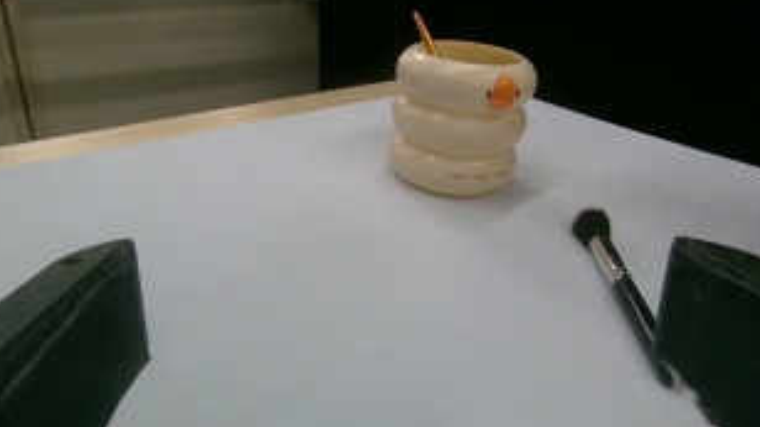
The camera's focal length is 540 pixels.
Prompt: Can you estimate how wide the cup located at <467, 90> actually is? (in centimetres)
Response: ~9.6 cm

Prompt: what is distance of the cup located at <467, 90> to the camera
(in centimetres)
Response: ~35.6 cm

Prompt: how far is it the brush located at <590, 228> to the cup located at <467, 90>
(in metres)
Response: ~0.122 m

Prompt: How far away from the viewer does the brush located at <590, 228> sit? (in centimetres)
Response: ~34.9 cm

